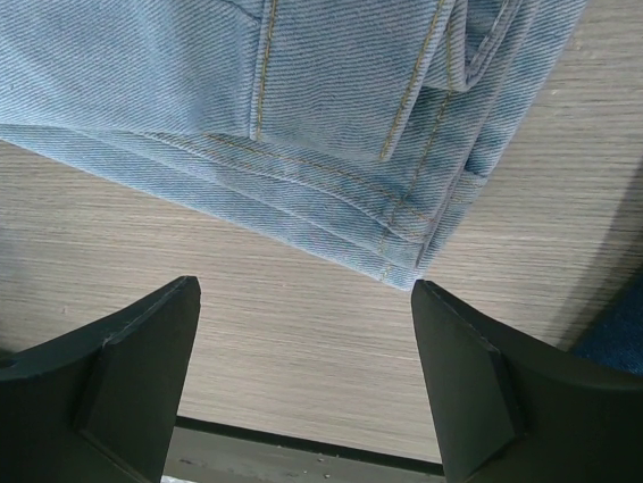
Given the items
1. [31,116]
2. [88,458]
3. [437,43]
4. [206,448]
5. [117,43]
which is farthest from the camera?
[206,448]

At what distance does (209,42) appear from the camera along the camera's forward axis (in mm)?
116

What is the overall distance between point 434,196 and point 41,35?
0.128 metres

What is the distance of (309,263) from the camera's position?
7.84 inches

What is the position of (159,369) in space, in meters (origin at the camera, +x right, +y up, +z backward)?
(-0.041, -0.032, -0.111)

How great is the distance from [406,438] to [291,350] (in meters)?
0.104

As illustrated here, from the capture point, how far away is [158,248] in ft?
0.702

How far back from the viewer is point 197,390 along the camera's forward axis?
0.306 m

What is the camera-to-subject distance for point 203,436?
354mm

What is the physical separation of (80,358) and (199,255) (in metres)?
0.137

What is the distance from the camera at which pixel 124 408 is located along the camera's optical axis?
91 millimetres

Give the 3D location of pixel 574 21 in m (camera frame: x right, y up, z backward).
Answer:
(0.064, 0.056, -0.112)

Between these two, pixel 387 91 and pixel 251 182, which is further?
pixel 251 182

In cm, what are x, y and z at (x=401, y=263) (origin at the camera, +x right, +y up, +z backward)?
(2.7, -0.7, -15.3)

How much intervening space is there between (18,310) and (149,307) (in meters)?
0.237

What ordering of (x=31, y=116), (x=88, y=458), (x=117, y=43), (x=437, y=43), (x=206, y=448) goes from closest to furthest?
(x=88, y=458), (x=437, y=43), (x=117, y=43), (x=31, y=116), (x=206, y=448)

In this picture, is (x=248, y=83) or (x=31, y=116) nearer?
(x=248, y=83)

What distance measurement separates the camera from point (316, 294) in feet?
0.698

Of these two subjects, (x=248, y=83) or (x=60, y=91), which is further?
(x=60, y=91)

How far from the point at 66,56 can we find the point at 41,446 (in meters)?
0.116

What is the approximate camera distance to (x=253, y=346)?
0.254 m

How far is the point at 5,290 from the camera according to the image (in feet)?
0.898

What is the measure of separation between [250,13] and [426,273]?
124 millimetres
